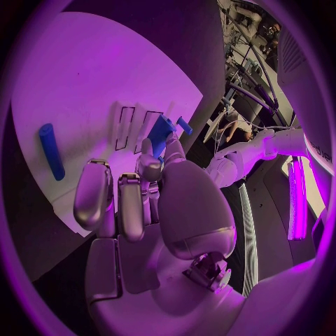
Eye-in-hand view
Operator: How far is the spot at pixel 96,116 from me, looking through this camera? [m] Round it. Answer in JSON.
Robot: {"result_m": 0.08}
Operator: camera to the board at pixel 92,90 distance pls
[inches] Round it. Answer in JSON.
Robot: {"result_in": 2}
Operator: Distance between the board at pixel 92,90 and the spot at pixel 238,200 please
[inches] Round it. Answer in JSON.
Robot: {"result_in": 118}
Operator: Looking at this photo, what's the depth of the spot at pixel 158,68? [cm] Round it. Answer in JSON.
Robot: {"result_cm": 10}
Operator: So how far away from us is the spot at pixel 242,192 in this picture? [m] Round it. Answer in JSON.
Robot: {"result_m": 2.34}
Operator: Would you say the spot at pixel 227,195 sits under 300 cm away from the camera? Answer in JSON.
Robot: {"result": true}
